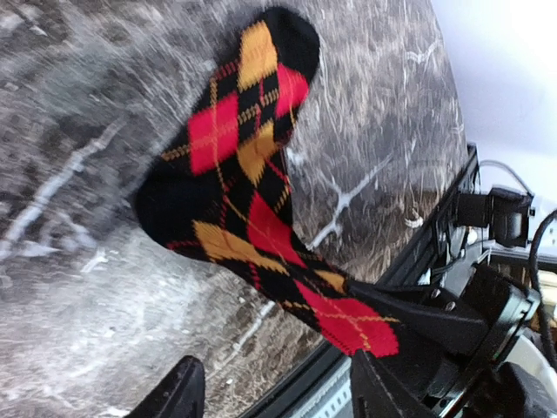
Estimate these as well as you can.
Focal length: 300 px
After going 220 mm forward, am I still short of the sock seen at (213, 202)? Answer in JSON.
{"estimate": false}
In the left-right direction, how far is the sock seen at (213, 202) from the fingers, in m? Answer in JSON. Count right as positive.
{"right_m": -0.038}
